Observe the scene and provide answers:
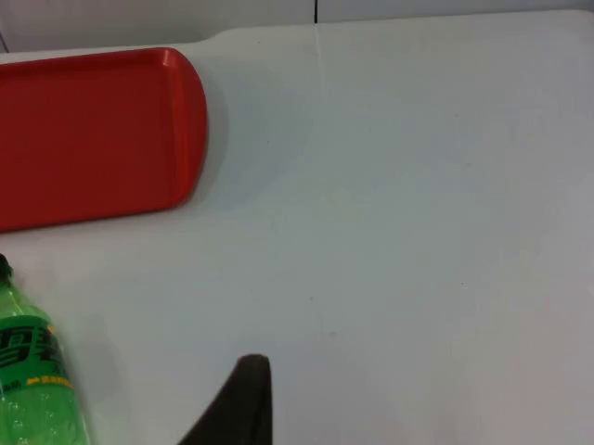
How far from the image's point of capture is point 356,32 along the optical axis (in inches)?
28.25

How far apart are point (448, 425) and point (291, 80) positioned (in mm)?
423

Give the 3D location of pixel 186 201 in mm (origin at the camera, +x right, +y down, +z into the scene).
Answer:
(-104, -35, 536)

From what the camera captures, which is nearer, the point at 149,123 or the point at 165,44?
the point at 149,123

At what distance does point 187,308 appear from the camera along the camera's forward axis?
460 millimetres

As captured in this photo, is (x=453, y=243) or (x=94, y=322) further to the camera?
(x=453, y=243)

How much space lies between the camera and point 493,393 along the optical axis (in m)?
0.409

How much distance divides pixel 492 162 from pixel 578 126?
112mm

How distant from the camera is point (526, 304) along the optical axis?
456 millimetres

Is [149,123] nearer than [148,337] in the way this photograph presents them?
No

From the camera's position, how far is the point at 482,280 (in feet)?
1.550

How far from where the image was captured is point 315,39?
71.0 cm

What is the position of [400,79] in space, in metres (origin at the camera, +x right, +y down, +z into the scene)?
(0.120, -0.184, 0.654)

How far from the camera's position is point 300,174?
557 millimetres

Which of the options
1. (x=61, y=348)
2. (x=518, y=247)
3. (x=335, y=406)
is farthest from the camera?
(x=518, y=247)

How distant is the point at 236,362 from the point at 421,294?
160 millimetres

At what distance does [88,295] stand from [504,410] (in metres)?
0.333

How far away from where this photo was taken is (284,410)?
0.404 meters

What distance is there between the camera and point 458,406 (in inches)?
15.90

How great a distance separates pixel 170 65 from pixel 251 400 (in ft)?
2.058

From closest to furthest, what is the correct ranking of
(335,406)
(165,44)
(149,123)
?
(335,406) < (149,123) < (165,44)

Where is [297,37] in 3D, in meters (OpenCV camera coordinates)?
(0.002, -0.253, 0.714)

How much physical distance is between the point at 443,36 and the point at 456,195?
27.5 centimetres
